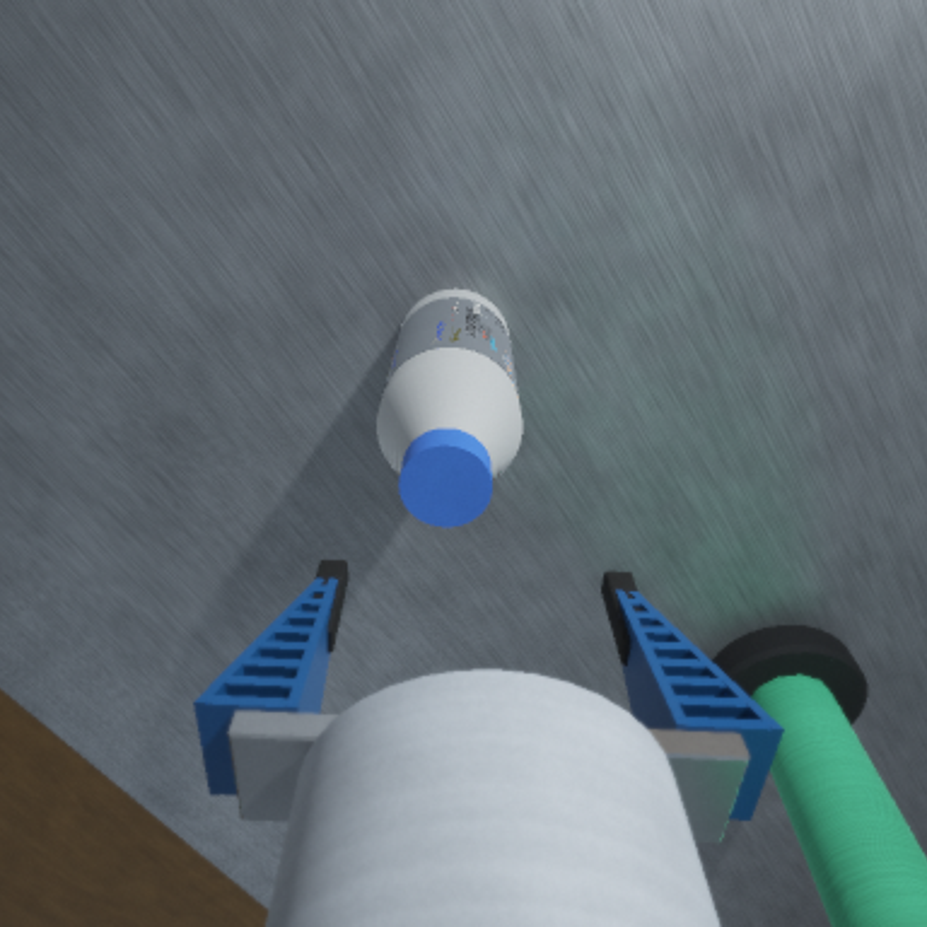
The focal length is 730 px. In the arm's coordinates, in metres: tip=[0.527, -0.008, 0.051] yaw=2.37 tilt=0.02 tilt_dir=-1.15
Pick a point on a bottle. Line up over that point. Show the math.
Bottle: pixel (450, 406)
Where the gripper would land: (473, 480)
Offset right in the picture ≈ -0.008 m
Offset up in the picture ≈ 0.014 m
Picture right, in the arm's axes = (cos(yaw), sin(yaw)) = (cos(2.37), sin(2.37)) = (-0.717, 0.697)
Picture up, in the arm's axes = (-sin(yaw), cos(yaw)) = (-0.697, -0.717)
Move = offset right × picture right + offset up × picture up = -0.008 × (-0.717, 0.697) + 0.014 × (-0.697, -0.717) = (-0.004, -0.016) m
Goal = tip + move = (0.527, -0.008) + (-0.004, -0.016) = (0.523, -0.024) m
Distance to move = √((-0.004)² + (-0.016)²) = 0.016 m
Already lined up (within 0.02 m)? 0.016 < 0.02, so yes
